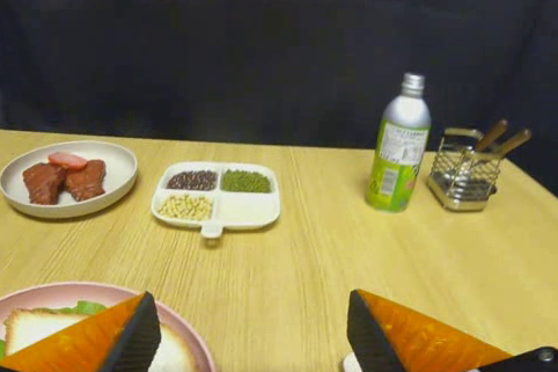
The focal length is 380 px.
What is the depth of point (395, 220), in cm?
47.6
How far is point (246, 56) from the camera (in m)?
0.723
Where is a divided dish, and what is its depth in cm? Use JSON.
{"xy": [214, 192], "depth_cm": 49.8}
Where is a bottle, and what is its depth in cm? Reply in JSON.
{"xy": [399, 146], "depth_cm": 45.1}
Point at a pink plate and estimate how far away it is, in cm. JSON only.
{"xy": [199, 344], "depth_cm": 23.5}
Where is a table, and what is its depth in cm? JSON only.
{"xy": [314, 270], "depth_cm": 37.7}
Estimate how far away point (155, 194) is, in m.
0.478
